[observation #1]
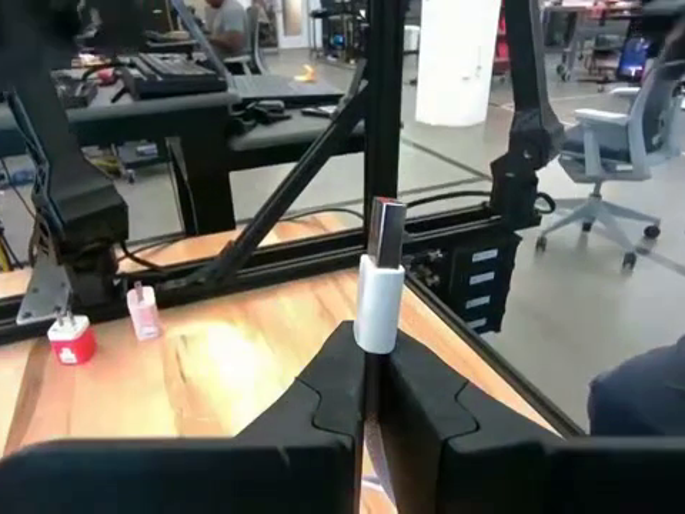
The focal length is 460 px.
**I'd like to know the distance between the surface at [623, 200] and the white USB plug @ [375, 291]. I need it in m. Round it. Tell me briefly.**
About 3.2m, straight-line.

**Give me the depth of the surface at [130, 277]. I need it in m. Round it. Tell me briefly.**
The surface at [130, 277] sits about 0.6m away.

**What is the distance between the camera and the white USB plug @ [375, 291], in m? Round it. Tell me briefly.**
Roughly 0.1m from the viewpoint.

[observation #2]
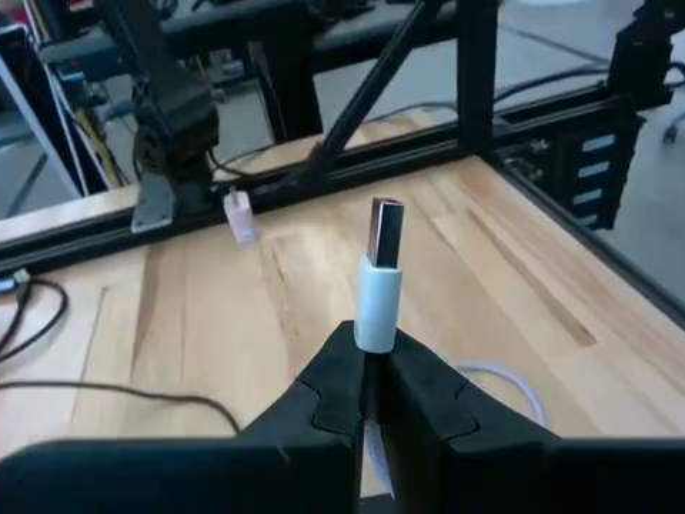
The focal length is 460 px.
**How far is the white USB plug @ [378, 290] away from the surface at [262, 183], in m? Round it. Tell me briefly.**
approx 0.5m

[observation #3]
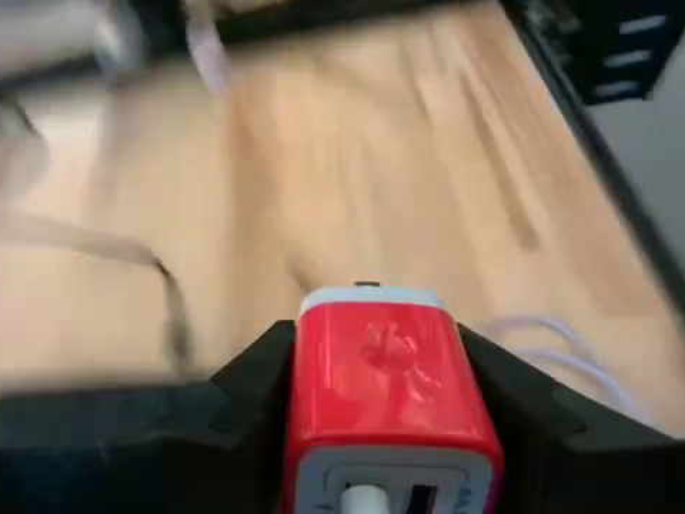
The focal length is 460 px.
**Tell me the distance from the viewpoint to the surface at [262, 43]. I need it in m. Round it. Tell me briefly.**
Maybe 0.5m.

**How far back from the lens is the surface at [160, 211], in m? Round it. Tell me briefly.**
Its depth is about 0.4m.

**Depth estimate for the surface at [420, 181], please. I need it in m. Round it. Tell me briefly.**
Around 0.4m.

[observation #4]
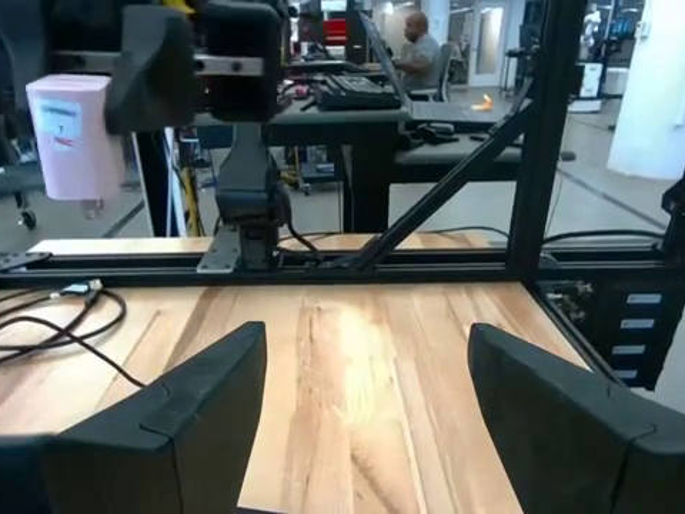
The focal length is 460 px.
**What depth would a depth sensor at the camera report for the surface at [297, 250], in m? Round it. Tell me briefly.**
It's roughly 0.7m from the lens.

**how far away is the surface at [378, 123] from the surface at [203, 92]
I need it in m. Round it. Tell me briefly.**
0.7m or so.

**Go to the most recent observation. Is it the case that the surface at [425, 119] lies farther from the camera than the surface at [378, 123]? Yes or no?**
yes

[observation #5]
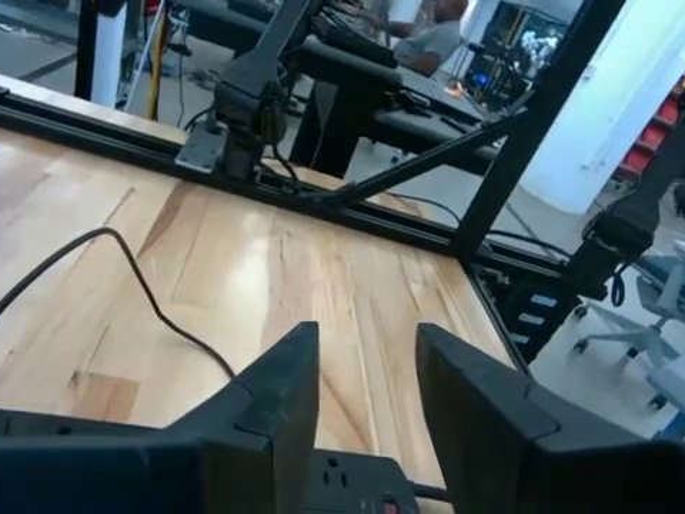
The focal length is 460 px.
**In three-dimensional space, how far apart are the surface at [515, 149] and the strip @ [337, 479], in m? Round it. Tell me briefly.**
0.5m or so.

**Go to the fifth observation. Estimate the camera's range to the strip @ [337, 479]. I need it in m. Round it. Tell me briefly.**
That's 0.3m.

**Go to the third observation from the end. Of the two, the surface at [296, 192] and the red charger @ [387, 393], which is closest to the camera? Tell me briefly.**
The red charger @ [387, 393] is nearer.

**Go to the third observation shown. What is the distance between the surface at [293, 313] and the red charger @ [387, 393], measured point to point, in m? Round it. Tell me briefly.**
roughly 0.3m

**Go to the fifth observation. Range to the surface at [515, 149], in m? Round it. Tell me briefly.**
Somewhere near 0.6m.

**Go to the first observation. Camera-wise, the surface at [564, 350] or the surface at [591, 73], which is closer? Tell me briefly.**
It looks like the surface at [564, 350] is nearer.

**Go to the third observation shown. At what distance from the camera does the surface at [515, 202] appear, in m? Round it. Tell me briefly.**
Its depth is about 0.4m.

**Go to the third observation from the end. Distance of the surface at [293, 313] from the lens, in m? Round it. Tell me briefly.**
I'd estimate 0.3m.

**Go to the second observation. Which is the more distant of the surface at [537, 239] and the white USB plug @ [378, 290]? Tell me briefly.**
The surface at [537, 239] is farther.

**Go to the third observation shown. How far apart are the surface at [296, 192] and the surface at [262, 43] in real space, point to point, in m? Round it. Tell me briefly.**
About 0.2m.

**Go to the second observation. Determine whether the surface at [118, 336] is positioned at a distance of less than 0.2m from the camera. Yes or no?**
no

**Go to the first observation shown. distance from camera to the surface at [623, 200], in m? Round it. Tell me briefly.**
About 2.8m.

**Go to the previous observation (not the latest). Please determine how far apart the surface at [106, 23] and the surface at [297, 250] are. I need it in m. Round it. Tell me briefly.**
Around 0.5m.

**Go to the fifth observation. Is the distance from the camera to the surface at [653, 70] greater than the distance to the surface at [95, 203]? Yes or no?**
yes

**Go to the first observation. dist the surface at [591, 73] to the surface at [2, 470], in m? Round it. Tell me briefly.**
They're about 5.6m apart.

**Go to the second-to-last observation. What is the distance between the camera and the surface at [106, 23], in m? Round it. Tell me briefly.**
Roughly 0.2m.

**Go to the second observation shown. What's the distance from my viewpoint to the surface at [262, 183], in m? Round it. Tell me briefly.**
Close to 0.6m.

